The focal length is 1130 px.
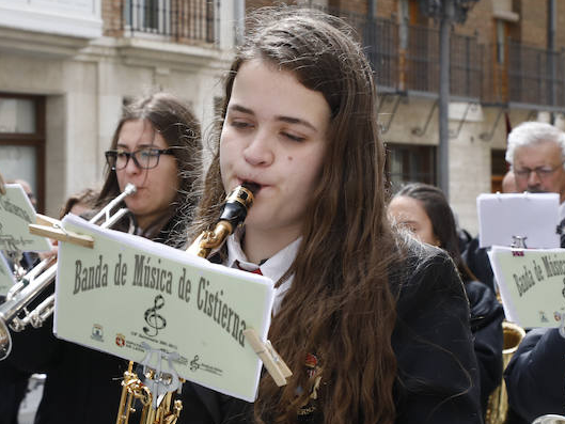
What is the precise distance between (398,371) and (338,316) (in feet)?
0.53

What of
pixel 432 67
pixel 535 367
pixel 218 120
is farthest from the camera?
pixel 432 67

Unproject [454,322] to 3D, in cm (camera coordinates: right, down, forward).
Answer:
(35, 22, 228)

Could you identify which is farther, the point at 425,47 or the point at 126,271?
the point at 425,47

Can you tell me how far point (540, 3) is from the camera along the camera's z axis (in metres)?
23.1

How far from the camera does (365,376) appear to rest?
85.2 inches

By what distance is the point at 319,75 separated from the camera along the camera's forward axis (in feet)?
7.65

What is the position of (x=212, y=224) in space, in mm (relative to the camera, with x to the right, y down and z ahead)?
(-156, 28, 2512)

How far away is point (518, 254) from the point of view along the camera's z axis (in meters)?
3.26

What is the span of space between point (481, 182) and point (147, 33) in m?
8.52

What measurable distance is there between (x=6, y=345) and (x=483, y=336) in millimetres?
1875

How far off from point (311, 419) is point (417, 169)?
724 inches

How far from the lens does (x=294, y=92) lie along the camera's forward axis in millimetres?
2307

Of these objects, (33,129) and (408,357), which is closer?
(408,357)

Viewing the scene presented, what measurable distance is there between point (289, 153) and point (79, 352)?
178 cm

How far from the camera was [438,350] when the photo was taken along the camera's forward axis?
2241 mm

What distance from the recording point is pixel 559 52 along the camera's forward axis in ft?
75.8

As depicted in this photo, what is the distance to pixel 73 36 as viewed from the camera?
45.4ft

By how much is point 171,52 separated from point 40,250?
1126 centimetres

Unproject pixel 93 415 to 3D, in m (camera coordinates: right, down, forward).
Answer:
(-0.61, 0.66, 3.70)

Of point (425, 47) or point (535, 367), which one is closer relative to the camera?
point (535, 367)

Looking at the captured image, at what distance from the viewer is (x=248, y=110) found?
2305 mm

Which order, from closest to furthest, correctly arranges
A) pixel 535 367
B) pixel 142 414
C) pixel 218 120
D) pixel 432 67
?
pixel 142 414
pixel 218 120
pixel 535 367
pixel 432 67
